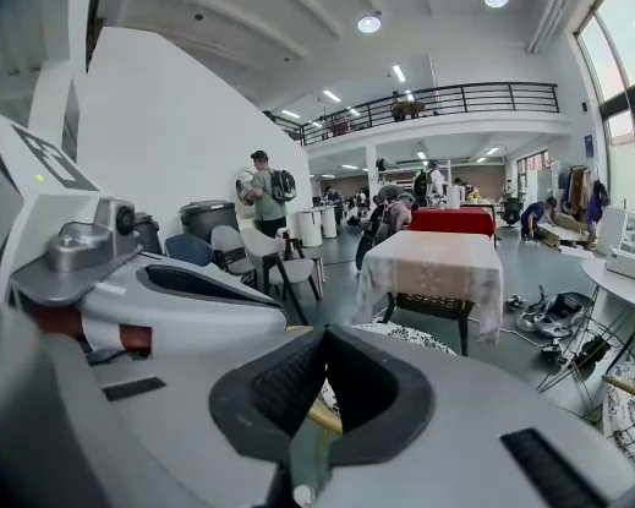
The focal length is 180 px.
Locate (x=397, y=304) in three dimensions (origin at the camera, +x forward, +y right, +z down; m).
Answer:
(1.020, 0.462, 0.301)

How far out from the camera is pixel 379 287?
36.33 inches

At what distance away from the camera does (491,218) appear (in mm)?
1167

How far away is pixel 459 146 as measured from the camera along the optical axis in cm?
370.8

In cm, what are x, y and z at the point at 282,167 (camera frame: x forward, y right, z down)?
(331.5, -70.5, -167.6)

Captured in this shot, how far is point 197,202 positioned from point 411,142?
493.5 cm

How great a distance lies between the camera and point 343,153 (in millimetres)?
4900

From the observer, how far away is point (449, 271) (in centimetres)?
66.2

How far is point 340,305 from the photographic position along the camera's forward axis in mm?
1683

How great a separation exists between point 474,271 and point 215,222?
2.02m

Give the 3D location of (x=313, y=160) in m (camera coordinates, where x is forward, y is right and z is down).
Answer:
(5.443, -0.136, -2.967)

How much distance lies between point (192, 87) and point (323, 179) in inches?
198.09

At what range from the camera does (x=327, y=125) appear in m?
4.95

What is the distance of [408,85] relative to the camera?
11.120 ft

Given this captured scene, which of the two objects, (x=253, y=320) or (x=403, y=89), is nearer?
(x=253, y=320)

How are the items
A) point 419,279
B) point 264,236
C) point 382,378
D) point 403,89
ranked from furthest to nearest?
point 403,89, point 264,236, point 419,279, point 382,378

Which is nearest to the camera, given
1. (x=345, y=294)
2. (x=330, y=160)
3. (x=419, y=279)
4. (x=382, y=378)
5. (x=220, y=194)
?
(x=382, y=378)

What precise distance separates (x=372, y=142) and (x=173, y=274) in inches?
207.78

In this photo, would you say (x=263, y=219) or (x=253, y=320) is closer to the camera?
(x=253, y=320)

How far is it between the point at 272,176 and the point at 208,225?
1.08 m

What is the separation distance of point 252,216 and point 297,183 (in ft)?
5.09

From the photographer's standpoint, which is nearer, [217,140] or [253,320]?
[253,320]

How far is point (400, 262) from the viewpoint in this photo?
800mm
